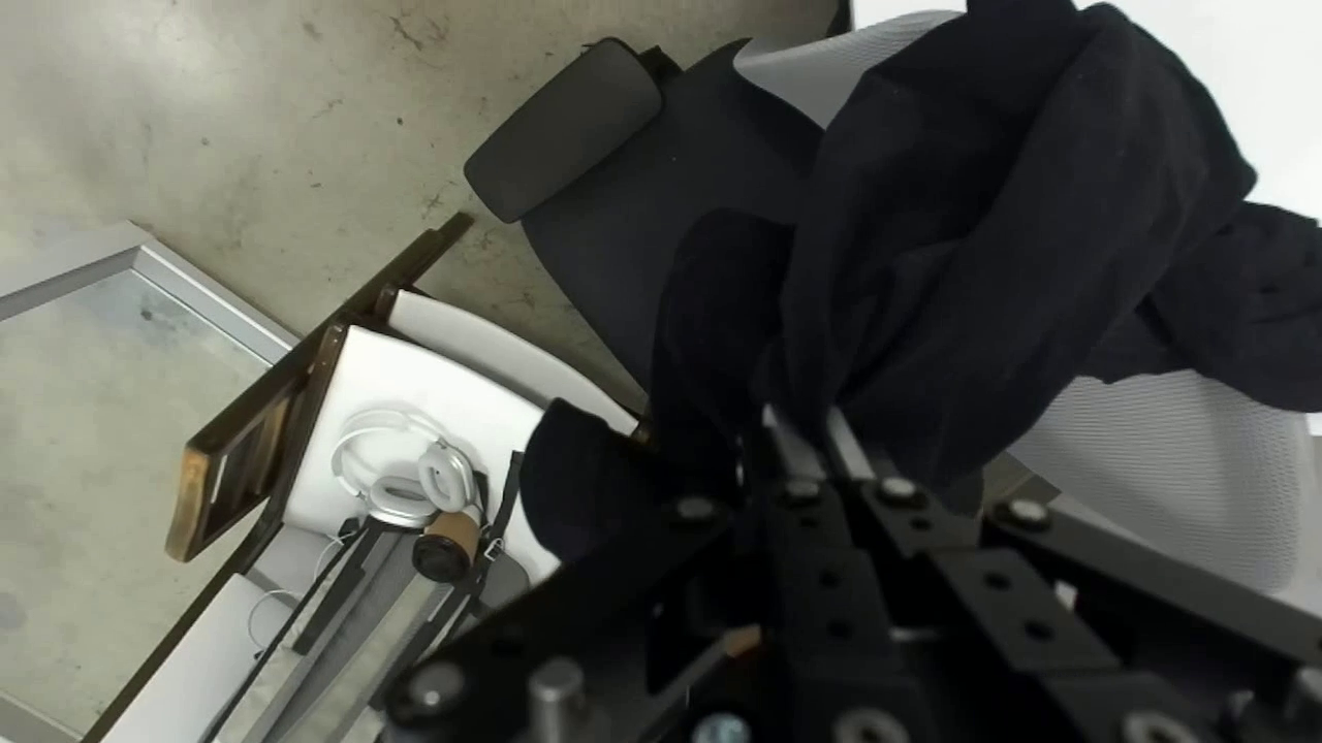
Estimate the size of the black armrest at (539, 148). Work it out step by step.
Actual span ~ 22.6 cm
Edge pixels: (480, 198), (641, 65)
Span in pixels = sqrt((641 - 480)**2 + (198 - 65)**2) = 209 px
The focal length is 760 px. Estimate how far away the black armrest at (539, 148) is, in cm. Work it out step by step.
Depth = focal length * actual span / span in pixels = 760 * 22.6 / 209 = 82.2 cm
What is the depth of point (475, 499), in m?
1.122
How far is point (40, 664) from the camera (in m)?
2.266
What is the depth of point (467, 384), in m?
1.044
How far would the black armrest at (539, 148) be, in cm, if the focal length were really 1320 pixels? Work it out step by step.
Depth = focal length * actual span / span in pixels = 1320 * 22.6 / 209 = 142.7 cm
